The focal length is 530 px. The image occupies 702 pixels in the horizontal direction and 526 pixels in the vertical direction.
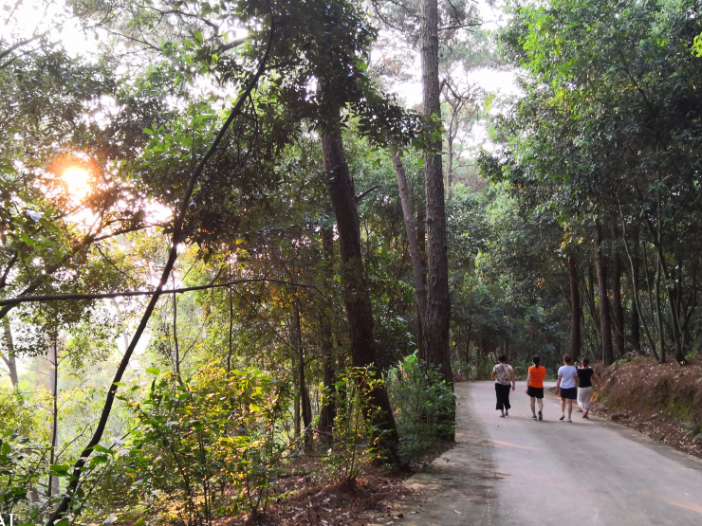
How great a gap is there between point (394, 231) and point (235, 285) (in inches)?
520

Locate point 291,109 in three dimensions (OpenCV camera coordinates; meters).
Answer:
(-0.69, -1.77, 6.17)

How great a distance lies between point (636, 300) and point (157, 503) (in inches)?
706

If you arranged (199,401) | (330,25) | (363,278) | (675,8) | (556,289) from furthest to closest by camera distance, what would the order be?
(556,289), (675,8), (363,278), (330,25), (199,401)

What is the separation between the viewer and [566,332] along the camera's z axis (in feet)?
133

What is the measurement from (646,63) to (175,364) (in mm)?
15251

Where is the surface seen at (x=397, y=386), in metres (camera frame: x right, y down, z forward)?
(0.98, 2.64, 11.40)

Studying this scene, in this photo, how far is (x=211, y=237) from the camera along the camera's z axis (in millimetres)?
5560

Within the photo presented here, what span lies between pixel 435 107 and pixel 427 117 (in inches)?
210

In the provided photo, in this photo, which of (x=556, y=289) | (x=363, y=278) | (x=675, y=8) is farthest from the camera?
(x=556, y=289)

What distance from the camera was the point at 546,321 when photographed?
39.0 meters

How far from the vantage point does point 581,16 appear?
11.2 metres

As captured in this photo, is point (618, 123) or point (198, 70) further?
point (618, 123)

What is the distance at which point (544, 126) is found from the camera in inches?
533

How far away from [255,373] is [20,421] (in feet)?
48.5

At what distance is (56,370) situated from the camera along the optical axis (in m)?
16.4

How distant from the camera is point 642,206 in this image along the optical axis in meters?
11.7

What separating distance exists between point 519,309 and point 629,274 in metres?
16.7

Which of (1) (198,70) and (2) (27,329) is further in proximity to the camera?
(2) (27,329)

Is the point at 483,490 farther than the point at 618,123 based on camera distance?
No

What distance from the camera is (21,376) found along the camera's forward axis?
193 ft

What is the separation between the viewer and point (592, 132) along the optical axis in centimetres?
1145

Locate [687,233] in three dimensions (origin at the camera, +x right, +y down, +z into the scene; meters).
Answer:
(8.81, -0.77, 14.18)
